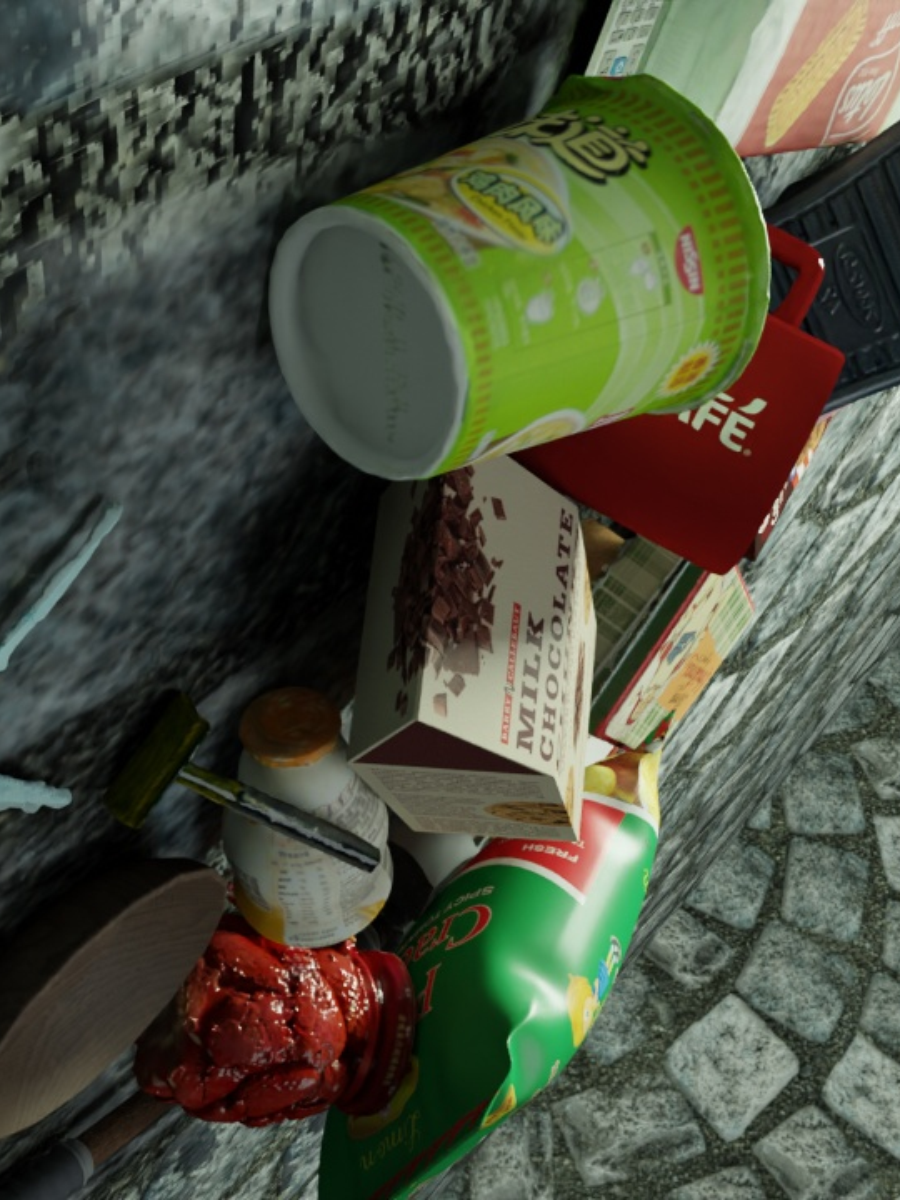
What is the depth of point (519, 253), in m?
0.36
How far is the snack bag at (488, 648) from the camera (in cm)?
54.5
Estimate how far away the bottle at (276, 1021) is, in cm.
64.2
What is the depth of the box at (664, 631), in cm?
80.6
